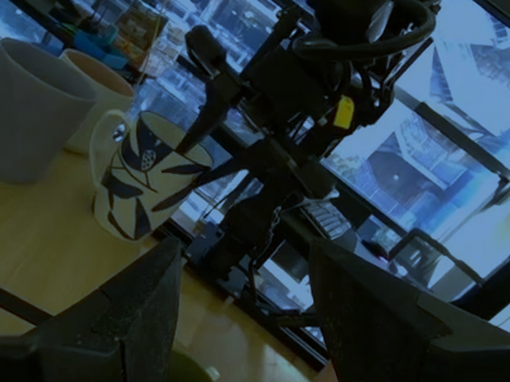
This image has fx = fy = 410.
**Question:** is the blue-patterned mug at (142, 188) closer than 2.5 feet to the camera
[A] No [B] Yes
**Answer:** B

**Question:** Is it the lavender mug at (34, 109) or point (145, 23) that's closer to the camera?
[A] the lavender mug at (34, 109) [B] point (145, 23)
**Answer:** A

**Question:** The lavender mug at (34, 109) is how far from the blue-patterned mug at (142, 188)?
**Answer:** 0.4 feet

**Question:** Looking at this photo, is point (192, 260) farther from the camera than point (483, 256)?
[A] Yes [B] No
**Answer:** B

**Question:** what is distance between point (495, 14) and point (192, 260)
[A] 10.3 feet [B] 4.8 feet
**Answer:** A

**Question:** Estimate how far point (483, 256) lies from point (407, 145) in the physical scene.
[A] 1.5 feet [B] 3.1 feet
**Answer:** B

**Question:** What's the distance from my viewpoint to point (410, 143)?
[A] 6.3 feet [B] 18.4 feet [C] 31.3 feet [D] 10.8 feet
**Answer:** D

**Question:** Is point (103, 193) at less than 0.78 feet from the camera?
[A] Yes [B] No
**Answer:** B

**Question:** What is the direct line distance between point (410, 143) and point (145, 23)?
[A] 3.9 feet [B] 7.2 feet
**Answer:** B

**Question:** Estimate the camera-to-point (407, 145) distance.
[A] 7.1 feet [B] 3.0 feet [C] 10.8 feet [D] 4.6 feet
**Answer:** C

